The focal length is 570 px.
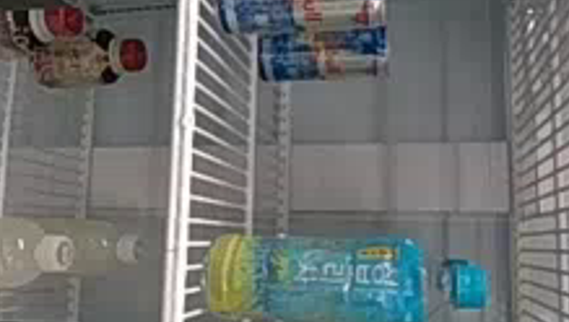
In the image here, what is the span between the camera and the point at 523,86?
2.126 ft

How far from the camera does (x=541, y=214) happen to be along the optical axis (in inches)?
20.82

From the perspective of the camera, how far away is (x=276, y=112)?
2.401 feet

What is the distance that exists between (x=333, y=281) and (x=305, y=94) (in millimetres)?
384

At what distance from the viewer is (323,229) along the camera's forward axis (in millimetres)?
712

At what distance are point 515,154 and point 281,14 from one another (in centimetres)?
35.4

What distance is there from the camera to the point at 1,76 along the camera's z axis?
2.171 feet

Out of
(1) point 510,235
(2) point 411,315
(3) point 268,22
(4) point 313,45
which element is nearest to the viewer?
(2) point 411,315

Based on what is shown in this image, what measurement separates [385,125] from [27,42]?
0.423m

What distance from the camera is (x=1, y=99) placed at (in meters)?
0.649

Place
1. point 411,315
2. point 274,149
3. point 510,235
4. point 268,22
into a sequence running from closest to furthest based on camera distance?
1. point 411,315
2. point 268,22
3. point 510,235
4. point 274,149

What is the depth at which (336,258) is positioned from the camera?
41.0 cm

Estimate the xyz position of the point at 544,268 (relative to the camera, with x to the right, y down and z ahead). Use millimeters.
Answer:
(240, 100, 520)

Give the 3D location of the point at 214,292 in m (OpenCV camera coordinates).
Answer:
(-0.053, 0.098, 0.422)

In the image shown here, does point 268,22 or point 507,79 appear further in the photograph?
point 507,79

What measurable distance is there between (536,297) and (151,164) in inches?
19.38

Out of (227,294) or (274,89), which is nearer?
(227,294)

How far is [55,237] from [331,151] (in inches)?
14.01

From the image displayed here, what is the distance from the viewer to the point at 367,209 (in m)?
0.694

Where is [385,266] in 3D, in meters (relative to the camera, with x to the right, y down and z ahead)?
(0.072, 0.075, 0.400)

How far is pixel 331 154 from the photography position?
0.711 metres

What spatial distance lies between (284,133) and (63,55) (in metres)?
0.275
